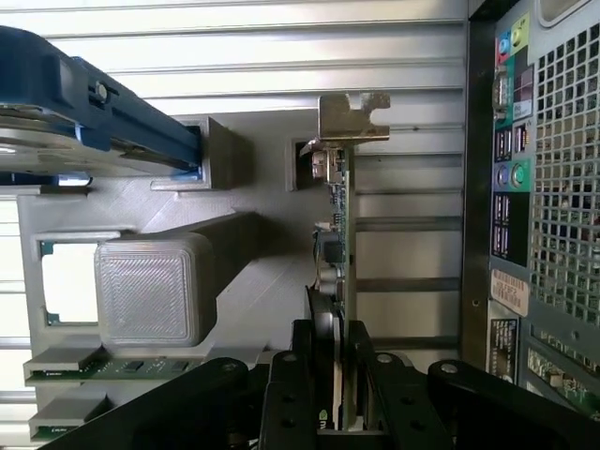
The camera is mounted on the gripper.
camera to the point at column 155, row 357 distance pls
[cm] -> 24.1 centimeters
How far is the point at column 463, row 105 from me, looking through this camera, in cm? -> 21.5 centimeters
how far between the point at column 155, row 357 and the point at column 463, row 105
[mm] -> 249 millimeters
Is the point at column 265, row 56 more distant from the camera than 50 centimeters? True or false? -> False
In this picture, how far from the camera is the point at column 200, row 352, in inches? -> 9.5 inches
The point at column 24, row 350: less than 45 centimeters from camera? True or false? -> True
